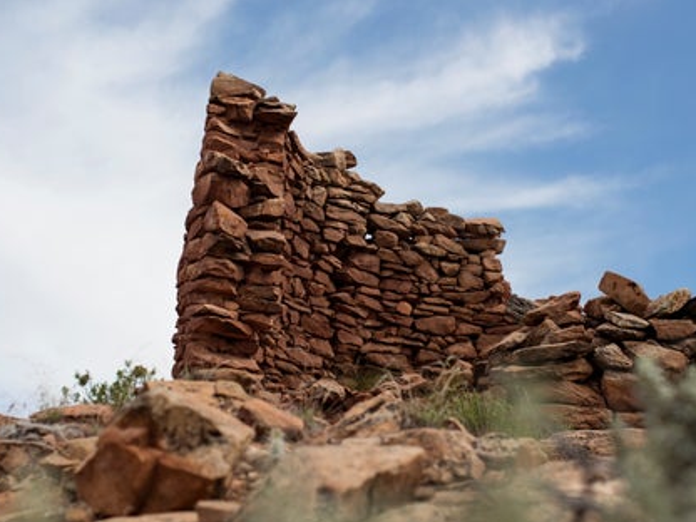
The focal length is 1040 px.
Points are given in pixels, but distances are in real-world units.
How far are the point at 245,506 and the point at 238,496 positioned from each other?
1.65 feet

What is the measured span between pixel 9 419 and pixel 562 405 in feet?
19.0

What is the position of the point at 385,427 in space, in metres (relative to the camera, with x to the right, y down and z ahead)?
(0.19, 0.84, 5.26)

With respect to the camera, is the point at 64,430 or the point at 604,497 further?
the point at 64,430

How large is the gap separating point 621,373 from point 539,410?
3283mm

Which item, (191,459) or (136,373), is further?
(136,373)

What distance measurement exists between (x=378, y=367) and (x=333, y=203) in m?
2.31

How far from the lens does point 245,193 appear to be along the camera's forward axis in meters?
12.2

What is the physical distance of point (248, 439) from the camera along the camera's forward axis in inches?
193

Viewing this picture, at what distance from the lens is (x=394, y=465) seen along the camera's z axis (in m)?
4.14

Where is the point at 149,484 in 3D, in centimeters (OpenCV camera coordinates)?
(-89, 100, 466)

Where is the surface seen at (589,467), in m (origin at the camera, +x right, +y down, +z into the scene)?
(1.02, 0.87, 4.44)

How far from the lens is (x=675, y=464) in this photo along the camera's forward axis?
346 centimetres

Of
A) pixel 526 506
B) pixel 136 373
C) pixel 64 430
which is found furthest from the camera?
pixel 136 373

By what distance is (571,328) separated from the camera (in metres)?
11.6

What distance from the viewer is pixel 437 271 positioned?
1492 cm

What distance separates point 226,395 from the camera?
6.29m

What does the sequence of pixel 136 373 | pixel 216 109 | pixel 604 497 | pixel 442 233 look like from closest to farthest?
pixel 604 497
pixel 136 373
pixel 216 109
pixel 442 233

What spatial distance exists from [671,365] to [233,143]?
217 inches

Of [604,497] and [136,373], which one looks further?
[136,373]

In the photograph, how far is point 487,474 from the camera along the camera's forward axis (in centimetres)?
451

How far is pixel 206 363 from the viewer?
37.1ft

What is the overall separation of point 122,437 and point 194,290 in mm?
7169
